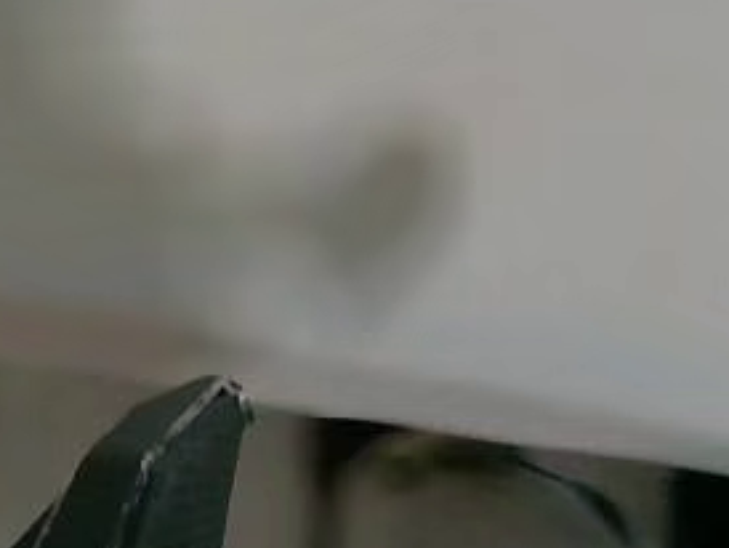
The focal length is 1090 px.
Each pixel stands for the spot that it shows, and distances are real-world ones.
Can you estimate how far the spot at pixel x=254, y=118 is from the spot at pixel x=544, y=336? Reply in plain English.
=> distance from the spot at pixel x=544, y=336 to the spot at pixel x=254, y=118 is roughly 0.068 meters
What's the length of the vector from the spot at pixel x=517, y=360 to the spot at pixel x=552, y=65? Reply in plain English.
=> Measured point to point, the spot at pixel x=517, y=360 and the spot at pixel x=552, y=65 are 0.056 meters apart.
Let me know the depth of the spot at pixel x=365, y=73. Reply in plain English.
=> The distance from the camera to the spot at pixel x=365, y=73 is 0.199 meters.
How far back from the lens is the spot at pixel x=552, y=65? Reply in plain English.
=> The estimated depth of the spot at pixel x=552, y=65 from the camera is 0.200 meters.
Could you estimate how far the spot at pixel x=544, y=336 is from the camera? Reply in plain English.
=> The estimated depth of the spot at pixel x=544, y=336 from the camera is 0.206 meters.
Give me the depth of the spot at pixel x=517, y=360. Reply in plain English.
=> Along the camera's viewing axis, the spot at pixel x=517, y=360 is 0.207 meters out.
